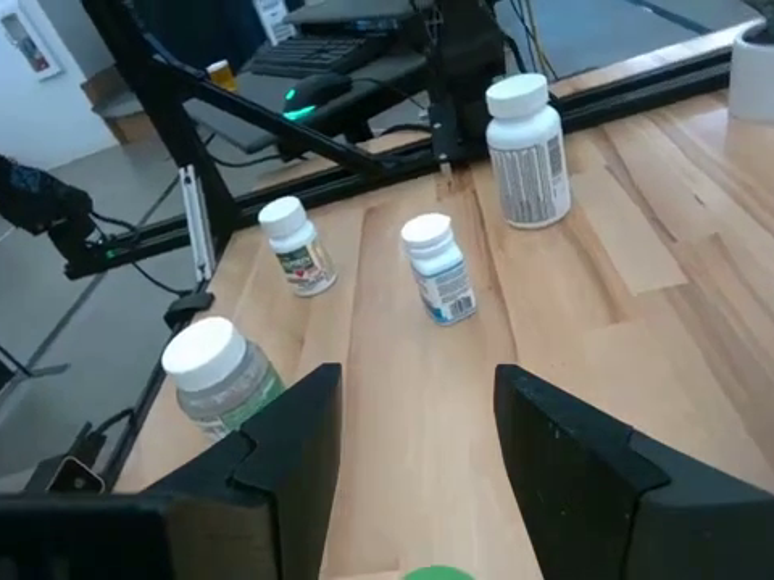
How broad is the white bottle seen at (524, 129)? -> 60mm
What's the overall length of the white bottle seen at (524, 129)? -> I'd say 137mm.
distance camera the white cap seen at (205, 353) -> The depth is 315mm.
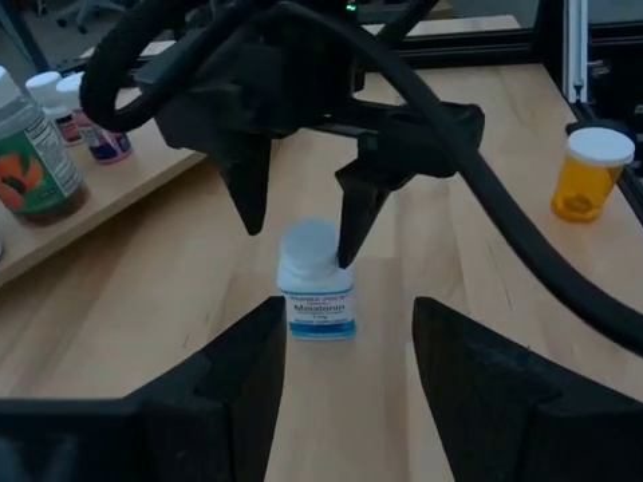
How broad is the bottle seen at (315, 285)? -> 46mm
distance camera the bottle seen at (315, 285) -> The depth is 269mm.
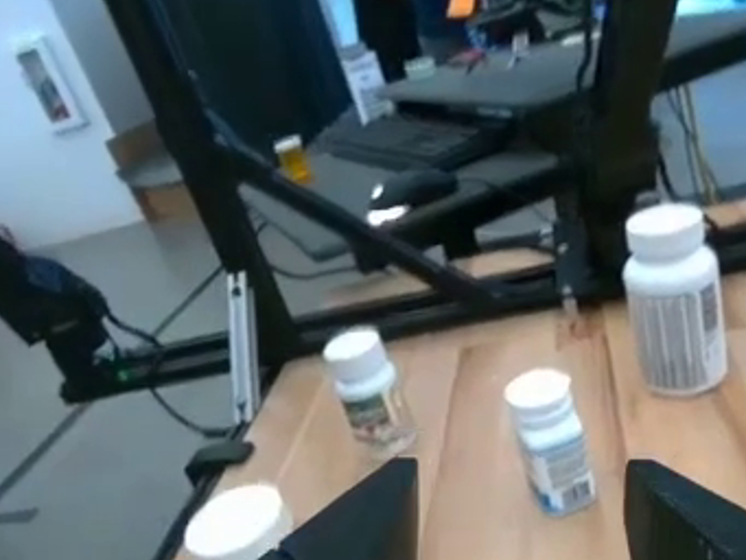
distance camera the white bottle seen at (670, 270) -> The depth is 477mm.
